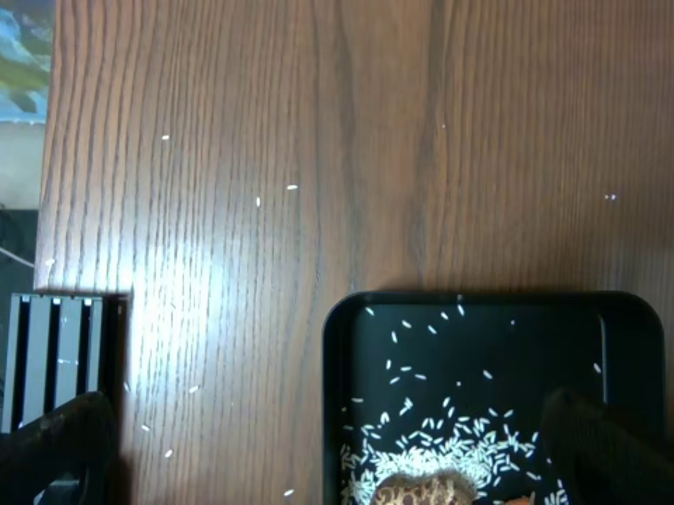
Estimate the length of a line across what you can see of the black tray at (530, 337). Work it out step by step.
Real size ≈ 18.9 cm
Edge pixels: (323, 397), (663, 397)
Size in pixels = 663 - 323 = 340 px
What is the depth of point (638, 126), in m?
0.29
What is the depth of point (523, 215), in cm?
29.2
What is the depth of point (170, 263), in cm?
29.9
